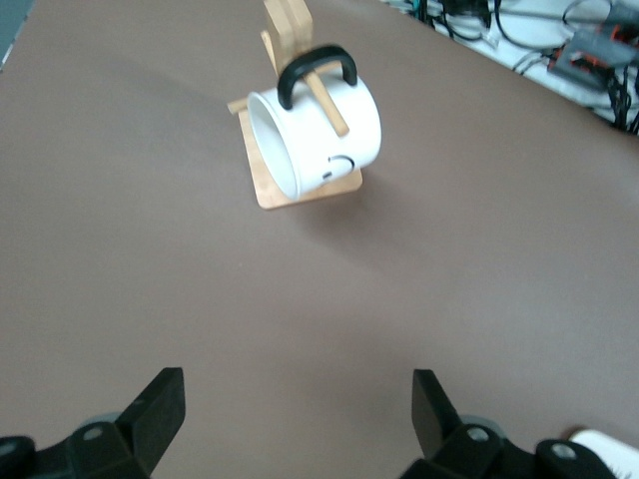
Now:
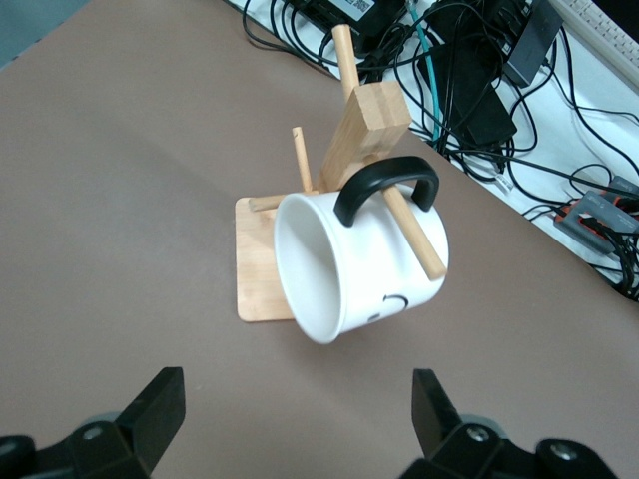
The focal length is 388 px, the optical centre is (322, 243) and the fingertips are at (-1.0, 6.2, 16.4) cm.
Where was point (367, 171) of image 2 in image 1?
[293, 64]
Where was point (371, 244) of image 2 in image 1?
[309, 120]
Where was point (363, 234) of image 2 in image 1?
[302, 113]
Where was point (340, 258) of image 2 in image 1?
[286, 136]
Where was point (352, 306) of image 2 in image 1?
[304, 169]
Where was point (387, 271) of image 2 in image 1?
[325, 139]
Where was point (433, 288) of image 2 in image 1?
[371, 147]
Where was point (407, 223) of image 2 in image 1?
[321, 98]
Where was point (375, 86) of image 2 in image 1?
out of view
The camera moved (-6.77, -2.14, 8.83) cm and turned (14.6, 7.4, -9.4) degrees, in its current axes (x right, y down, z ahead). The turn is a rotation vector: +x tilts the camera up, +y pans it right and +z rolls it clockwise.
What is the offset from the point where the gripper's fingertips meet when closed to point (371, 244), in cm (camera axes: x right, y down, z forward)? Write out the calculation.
Match in image 1: (309, 120)
Lens distortion: small
Corrected for the turn = (309, 120) rotated by (-14.6, -7.4, 9.4) degrees = (272, 217)
Parallax in x = 272 - 371 = -99 px
Pixels from centre = 272 - 322 = -50 px
Depth = (focal length * move right - pixels from centre * move ahead) / parallax = (388 * (-6.77) - (-50) * 8.83) / (-99) = (-2626.76 - (-441.5)) / (-99) = -2185.26 / (-99) = 22.1 cm
Right of the camera = (x - centre x) * depth / focal length = (371 - 322) * 22.1 / 388 = 2.8 cm
Down from the camera = (y - centre y) * depth / focal length = (244 - 243) * 22.1 / 388 = 0.1 cm
Offset = (right, down, depth) - fingertips = (2.8, 0.1, 22.1) - (-1.0, 6.2, 16.4) = (3.8, -6.1, 5.7) cm
Would the fingertips close on that exact spot? no
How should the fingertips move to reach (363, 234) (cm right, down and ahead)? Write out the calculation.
Match in image 1: (302, 113)
Lens distortion: small
Corrected for the turn = (302, 113) rotated by (-14.6, -7.4, 9.4) degrees = (266, 210)
Parallax in x = 266 - 363 = -97 px
Pixels from centre = 266 - 322 = -56 px
Depth = (focal length * move right - pixels from centre * move ahead) / parallax = (388 * (-6.77) - (-56) * 8.83) / (-97) = (-2626.76 - (-494.48)) / (-97) = -2132.28 / (-97) = 22.0 cm
Right of the camera = (x - centre x) * depth / focal length = (363 - 322) * 22.0 / 388 = 2.3 cm
Down from the camera = (y - centre y) * depth / focal length = (234 - 243) * 22.0 / 388 = -0.5 cm
Offset = (right, down, depth) - fingertips = (2.3, -0.5, 22.0) - (-1.0, 6.2, 16.4) = (3.3, -6.7, 5.6) cm
Would the fingertips close on that exact spot? no
